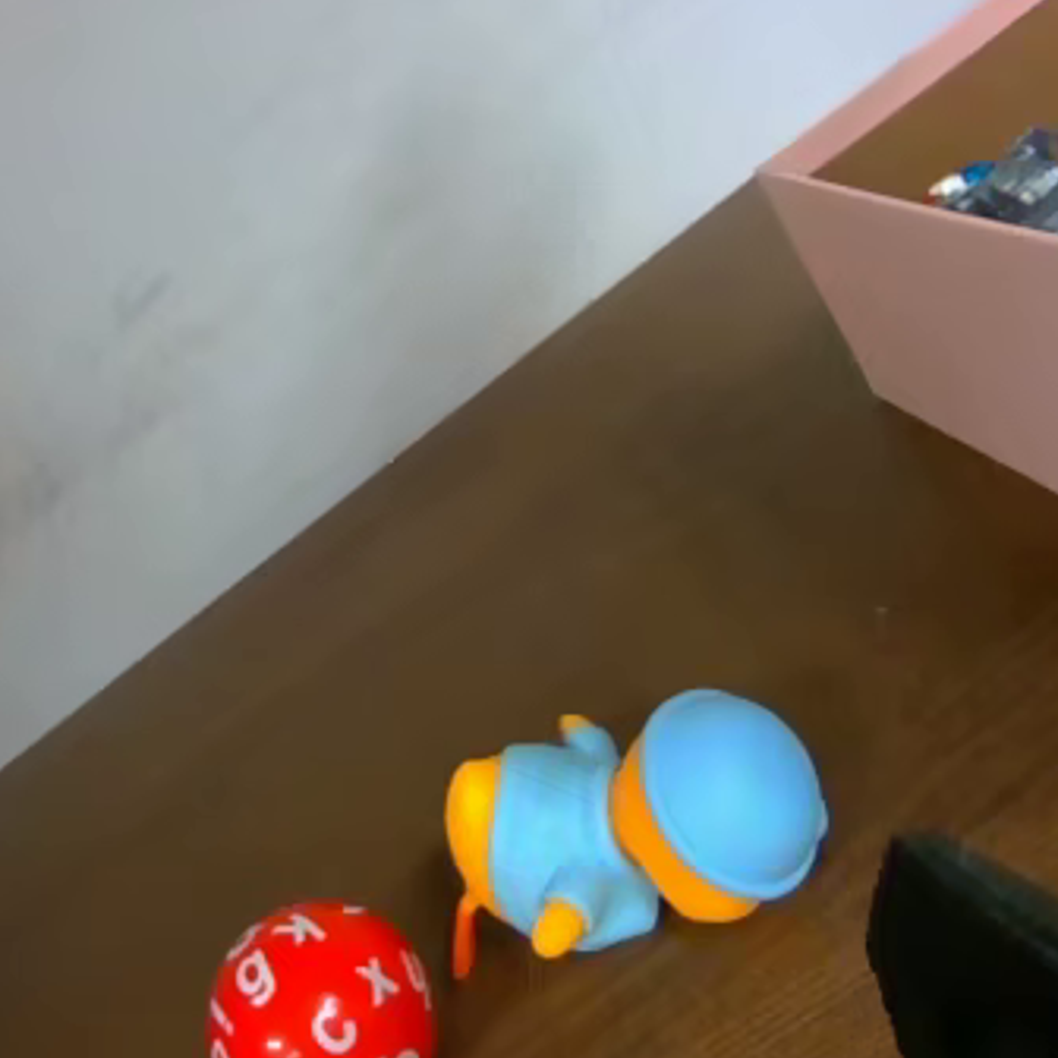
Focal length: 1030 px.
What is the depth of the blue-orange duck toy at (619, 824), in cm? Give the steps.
True size ≈ 10.2 cm
Edges: (453, 859), (817, 783)
Size in pixels = √((817 − 453)² + (859 − 783)²) = 372 px
Distance from the camera = focal length × true size / size in pixels = 1030 × 10.2 / 372 = 28.2 cm
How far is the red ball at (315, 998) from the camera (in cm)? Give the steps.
True size ≈ 5.9 cm
Edges: (212, 998), (429, 998)
Size in pixels = 429 − 212 = 217 px
Distance from the camera = focal length × true size / size in pixels = 1030 × 5.9 / 217 = 28.0 cm
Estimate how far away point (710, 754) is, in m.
0.254
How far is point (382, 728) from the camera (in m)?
0.437
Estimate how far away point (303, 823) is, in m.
0.424
